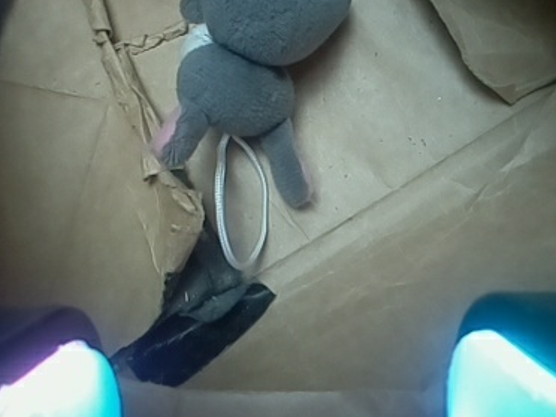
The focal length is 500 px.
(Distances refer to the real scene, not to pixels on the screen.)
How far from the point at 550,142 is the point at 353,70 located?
68 millimetres

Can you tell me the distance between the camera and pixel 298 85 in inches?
6.59

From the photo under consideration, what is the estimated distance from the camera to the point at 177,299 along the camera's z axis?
149 millimetres

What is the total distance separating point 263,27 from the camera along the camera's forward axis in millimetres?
139

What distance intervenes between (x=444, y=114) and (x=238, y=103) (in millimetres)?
70

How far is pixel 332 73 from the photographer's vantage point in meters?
0.167

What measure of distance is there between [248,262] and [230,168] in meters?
0.031

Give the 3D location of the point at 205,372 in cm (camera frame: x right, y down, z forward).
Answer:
(-2.3, 5.2, 15.8)

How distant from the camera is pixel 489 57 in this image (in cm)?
15.6

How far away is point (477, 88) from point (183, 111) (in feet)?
0.321

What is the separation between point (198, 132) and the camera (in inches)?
5.53

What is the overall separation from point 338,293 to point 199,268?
0.146ft

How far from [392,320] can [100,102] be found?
0.400 feet

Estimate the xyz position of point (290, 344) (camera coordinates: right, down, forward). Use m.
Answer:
(0.004, 0.043, 0.158)

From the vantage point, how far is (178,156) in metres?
0.141

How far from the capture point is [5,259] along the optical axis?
6.54 inches

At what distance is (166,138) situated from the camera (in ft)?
0.460

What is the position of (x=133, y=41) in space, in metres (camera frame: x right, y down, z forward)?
(-0.052, -0.060, 0.170)
